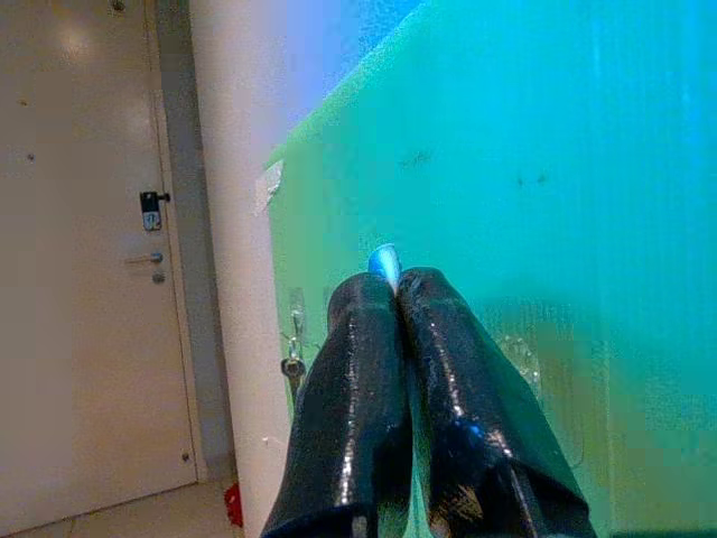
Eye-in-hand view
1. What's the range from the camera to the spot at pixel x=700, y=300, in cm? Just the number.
10.2
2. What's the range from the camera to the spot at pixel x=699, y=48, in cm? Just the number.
9.8
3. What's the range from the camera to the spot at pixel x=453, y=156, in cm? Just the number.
17.7
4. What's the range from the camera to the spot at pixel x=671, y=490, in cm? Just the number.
11.0
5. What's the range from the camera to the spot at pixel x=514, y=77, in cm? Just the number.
14.3
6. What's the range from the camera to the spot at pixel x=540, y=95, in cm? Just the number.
13.5
